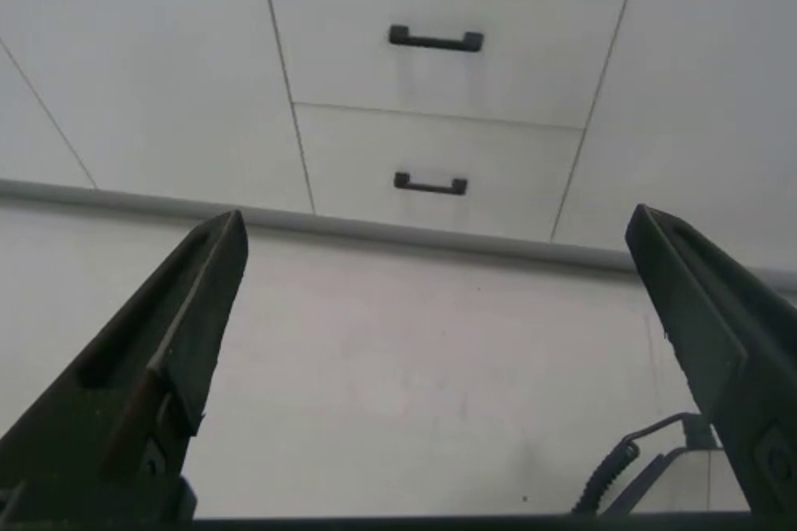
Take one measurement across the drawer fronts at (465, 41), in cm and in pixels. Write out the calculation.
Actual size ≈ 35.7 cm
Edge pixels: (284, 41), (605, 41)
Size in the image = 605 − 284 = 321 px
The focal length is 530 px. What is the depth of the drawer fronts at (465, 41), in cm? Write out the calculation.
Distance = focal length × actual size ÷ size in the image = 530 × 35.7 ÷ 321 = 58.9 cm
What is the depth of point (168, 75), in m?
0.68
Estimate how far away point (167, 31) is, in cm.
63.0
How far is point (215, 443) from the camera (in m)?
0.73
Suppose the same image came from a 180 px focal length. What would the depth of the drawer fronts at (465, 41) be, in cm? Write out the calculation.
Distance = focal length × actual size ÷ size in the image = 180 × 35.7 ÷ 321 = 20.0 cm
